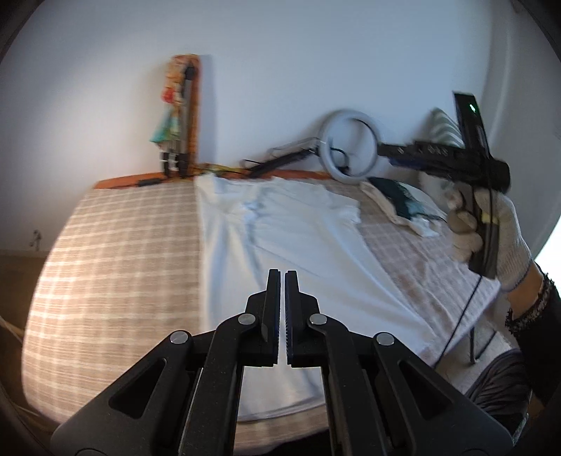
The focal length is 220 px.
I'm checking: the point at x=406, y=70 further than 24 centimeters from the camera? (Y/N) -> Y
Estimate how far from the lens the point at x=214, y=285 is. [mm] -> 285 millimeters or so.
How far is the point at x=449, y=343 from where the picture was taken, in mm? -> The depth is 250 millimeters.
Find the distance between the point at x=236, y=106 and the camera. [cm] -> The depth is 51.7 centimeters.
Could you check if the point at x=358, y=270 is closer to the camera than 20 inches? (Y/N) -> Y
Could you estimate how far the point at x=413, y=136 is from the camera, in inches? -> 30.6 inches, roughly.
